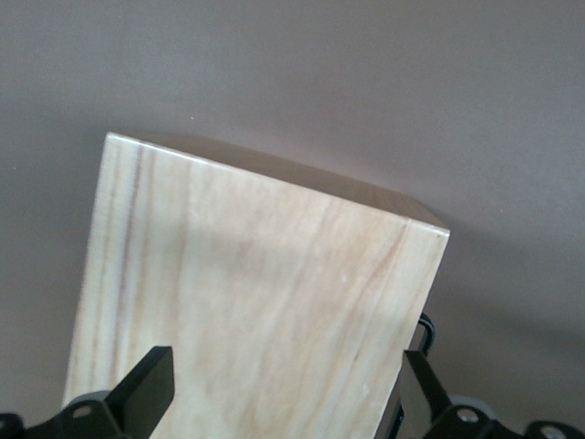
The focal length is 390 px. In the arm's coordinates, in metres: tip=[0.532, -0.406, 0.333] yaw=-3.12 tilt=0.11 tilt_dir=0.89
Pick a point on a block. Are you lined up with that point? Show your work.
Block: at (281, 273)
Going straight down, the gripper lands at: (310, 280)
Gap right in the picture ≈ -0.021 m
Gap up in the picture ≈ 0.005 m
Picture right, in the arm's axes = (cos(yaw), sin(yaw)) = (cos(-3.12), sin(-3.12)) = (-1.000, -0.022)
Picture up, in the arm's axes = (-sin(yaw), cos(yaw)) = (0.022, -1.000)
Move = gap right × picture right + gap up × picture up = -0.021 × (-1.000, -0.022) + 0.005 × (0.022, -1.000) = (0.021, -0.005) m
Goal = tip + move = (0.532, -0.406) + (0.021, -0.005) = (0.553, -0.411) m
Length of the move = √(0.021² + (-0.005)²) = 0.022 m
Lined up (within 0.02 m)? 0.022 ≥ 0.02, so no
